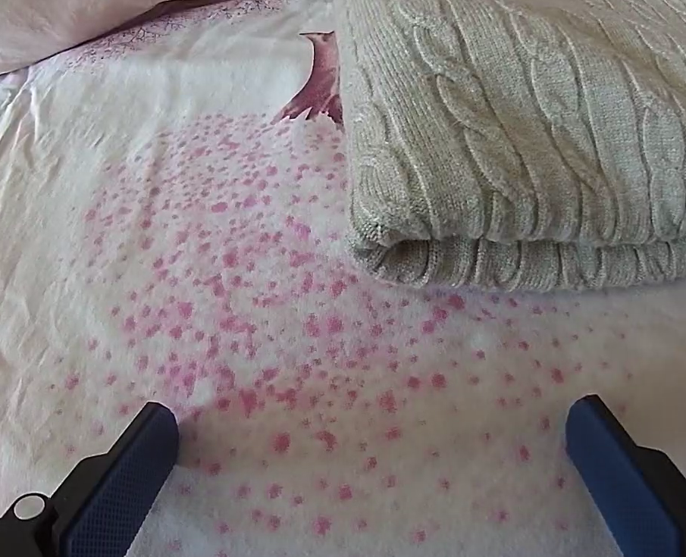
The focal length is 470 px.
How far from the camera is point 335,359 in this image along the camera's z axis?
0.381 ft

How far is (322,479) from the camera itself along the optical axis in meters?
0.098

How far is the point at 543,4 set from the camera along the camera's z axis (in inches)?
4.79

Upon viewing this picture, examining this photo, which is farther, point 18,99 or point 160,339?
point 18,99

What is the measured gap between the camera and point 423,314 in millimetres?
122

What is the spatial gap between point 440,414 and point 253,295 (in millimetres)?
60

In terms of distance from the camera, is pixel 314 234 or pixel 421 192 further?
pixel 314 234

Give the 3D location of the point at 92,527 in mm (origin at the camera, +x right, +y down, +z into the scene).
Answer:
(-46, 45, 68)

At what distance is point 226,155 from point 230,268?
0.187 feet

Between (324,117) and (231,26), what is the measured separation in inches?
4.54

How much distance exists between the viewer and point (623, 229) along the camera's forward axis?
0.109 metres

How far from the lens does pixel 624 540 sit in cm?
6.8

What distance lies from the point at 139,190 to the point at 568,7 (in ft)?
0.550

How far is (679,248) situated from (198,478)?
0.151 meters

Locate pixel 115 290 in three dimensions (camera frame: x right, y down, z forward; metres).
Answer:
(-0.072, 0.004, 0.136)

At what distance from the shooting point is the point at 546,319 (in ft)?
0.391

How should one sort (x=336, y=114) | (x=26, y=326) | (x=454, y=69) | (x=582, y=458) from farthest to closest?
(x=336, y=114), (x=26, y=326), (x=454, y=69), (x=582, y=458)

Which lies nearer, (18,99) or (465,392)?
(465,392)

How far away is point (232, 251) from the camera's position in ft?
0.461

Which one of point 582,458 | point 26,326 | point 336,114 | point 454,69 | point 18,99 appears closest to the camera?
point 582,458

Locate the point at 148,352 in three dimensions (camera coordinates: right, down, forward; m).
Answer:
(-0.054, 0.020, 0.122)

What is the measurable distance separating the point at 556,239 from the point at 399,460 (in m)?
0.067

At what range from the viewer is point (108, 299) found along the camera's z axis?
135 mm
